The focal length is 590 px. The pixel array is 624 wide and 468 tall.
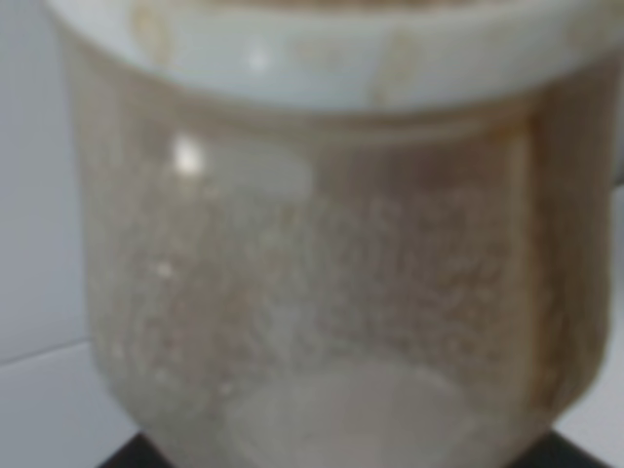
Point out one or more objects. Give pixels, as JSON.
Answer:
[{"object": "clear bottle", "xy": [322, 264]}]

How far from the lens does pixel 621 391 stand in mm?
263
